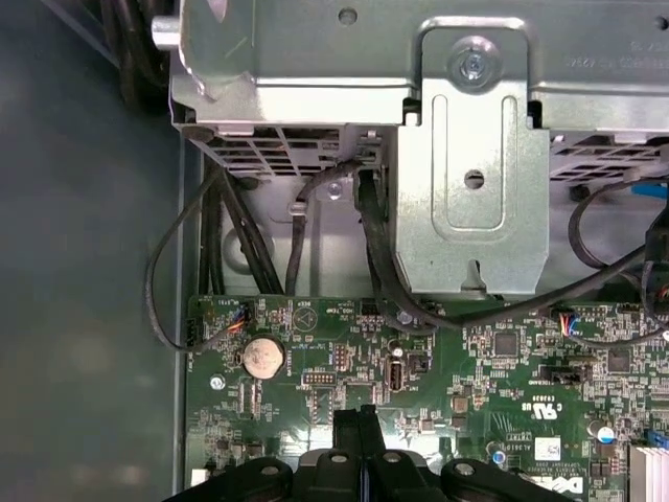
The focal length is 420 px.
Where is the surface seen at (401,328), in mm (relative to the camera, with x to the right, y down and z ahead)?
(35, 37, 210)

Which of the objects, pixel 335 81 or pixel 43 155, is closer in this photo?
pixel 43 155

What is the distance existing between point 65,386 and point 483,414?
0.604ft

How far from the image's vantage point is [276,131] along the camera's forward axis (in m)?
0.141

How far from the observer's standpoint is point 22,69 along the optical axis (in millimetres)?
99

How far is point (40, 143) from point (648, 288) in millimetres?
261

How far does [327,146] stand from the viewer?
0.531 feet

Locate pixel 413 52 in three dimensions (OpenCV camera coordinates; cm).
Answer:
(2.6, -6.4, 13.0)

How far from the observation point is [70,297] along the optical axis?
0.118 metres

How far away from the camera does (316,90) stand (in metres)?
0.132

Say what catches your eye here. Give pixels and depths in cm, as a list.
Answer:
- round silver coin battery [260, 358]: 20.5 cm
- bare steel drive cage [471, 158]: 12.9 cm

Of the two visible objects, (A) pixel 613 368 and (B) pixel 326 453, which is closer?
(B) pixel 326 453

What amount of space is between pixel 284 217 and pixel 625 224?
18.7 centimetres

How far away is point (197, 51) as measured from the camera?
0.079 m

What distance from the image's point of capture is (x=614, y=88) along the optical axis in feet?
0.426

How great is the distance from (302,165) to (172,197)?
0.063m

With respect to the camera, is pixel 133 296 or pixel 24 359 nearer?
pixel 24 359

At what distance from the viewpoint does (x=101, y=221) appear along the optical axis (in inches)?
5.33
